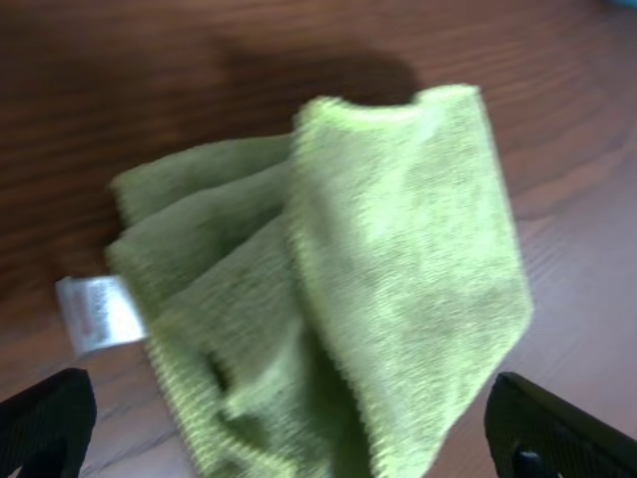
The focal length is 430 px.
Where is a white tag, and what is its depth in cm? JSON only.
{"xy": [104, 323], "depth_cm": 13.4}
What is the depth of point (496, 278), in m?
0.179
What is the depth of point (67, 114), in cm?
13.4
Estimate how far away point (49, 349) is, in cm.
12.7
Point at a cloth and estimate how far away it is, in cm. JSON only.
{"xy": [313, 254], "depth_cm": 11.7}
